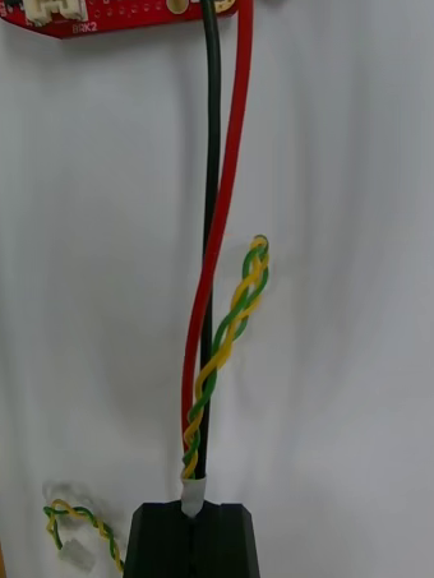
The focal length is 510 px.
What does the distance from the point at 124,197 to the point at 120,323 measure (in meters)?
0.028

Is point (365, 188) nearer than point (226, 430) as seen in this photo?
Yes

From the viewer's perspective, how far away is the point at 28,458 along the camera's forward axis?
0.403ft

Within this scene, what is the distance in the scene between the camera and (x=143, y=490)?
0.126m

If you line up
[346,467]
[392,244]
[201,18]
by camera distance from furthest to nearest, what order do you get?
1. [346,467]
2. [392,244]
3. [201,18]

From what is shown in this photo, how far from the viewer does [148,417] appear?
0.118m

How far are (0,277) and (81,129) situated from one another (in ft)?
0.119

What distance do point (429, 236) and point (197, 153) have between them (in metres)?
0.049

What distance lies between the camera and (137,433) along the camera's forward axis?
0.393 feet

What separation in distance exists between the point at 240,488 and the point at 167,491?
0.060ft

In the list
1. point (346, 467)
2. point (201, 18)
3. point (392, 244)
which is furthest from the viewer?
point (346, 467)

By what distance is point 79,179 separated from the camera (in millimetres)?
97

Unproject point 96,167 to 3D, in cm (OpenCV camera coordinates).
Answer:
(-2.3, -2.4, 9.6)

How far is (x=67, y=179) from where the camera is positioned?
0.318 ft

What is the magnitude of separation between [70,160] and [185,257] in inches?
1.16

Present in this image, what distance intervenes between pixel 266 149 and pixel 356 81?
0.020 meters

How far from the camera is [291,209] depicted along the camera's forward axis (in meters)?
0.100

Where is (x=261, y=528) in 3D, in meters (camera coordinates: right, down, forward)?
(0.011, 0.061, 0.131)

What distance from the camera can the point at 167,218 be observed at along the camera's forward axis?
0.100 meters

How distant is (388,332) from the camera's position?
110 mm

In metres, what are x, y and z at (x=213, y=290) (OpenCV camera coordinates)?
(-0.001, 0.000, 0.103)

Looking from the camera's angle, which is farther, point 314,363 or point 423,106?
point 314,363

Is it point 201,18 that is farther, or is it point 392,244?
point 392,244
